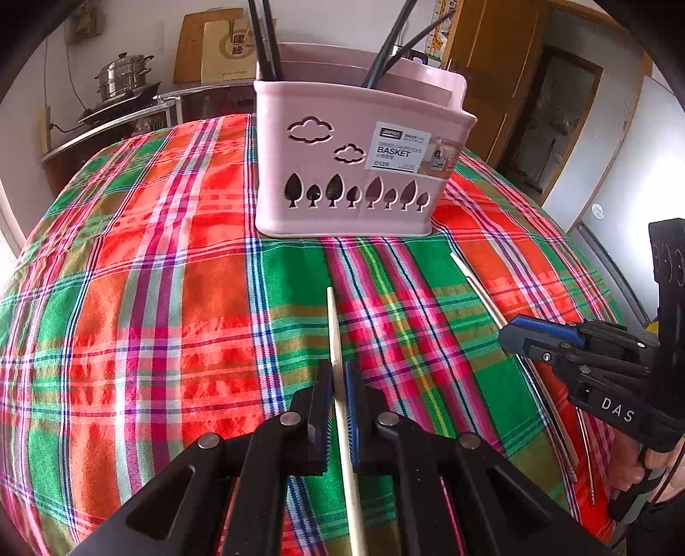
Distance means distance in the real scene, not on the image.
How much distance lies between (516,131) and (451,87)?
127.65 inches

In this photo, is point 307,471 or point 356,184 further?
point 356,184

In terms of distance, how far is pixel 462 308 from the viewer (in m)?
0.17

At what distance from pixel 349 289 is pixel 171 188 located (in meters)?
0.20

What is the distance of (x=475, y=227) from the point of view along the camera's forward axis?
0.749 ft

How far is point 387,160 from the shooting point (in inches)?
5.98

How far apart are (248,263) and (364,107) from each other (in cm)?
11.9

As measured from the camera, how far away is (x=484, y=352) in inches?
5.82

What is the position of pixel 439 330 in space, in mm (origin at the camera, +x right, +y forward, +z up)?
(62, 153, -19)

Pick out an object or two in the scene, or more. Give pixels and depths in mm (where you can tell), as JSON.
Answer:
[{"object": "steamer pot", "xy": [124, 79]}, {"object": "pink chopstick basket", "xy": [360, 171], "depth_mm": 157}, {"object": "pale wooden chopstick", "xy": [333, 325], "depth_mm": 140}]

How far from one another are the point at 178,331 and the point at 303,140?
5.13 inches

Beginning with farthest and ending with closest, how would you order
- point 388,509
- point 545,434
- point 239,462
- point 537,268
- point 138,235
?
point 537,268
point 138,235
point 545,434
point 388,509
point 239,462

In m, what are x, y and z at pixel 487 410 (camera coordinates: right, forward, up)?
(0.085, 0.124, -0.064)

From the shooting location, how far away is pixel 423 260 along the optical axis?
0.19 meters

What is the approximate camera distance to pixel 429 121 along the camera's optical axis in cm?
12.9

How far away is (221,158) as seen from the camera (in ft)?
0.82

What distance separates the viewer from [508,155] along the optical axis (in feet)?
7.54

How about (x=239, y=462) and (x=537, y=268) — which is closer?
(x=239, y=462)
